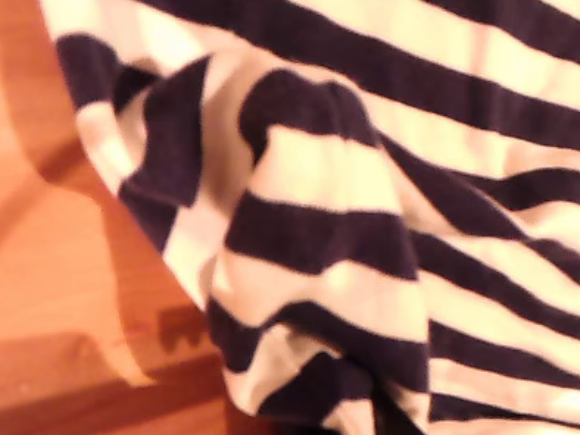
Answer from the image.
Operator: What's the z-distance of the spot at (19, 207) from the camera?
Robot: 11.8 centimetres
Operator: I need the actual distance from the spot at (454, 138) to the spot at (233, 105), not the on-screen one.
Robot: 5.4 centimetres
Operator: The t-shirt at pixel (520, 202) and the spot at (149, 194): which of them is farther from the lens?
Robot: The t-shirt at pixel (520, 202)
